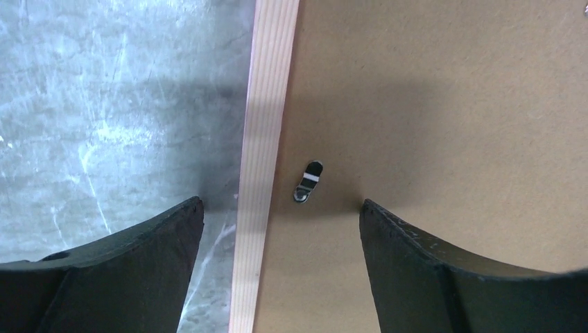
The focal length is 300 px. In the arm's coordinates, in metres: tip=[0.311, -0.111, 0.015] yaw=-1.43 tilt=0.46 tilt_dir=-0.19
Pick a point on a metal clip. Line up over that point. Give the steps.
Metal clip: at (308, 182)
Where the gripper would land: (280, 199)
Error right in the picture ≈ 0.014 m
Error up in the picture ≈ 0.009 m
Picture right, in the arm's axes = (cos(yaw), sin(yaw)) = (cos(-1.43), sin(-1.43)) = (0.140, -0.990)
Picture up, in the arm's axes = (-sin(yaw), cos(yaw)) = (0.990, 0.140)
Move = error right × picture right + error up × picture up = 0.014 × (0.140, -0.990) + 0.009 × (0.990, 0.140) = (0.011, -0.013) m
Goal = tip + move = (0.311, -0.111) + (0.011, -0.013) = (0.322, -0.124) m
Length of the move = √(0.011² + (-0.013)²) = 0.017 m
Lined up already (within 0.02 m)? 0.017 < 0.02, so yes
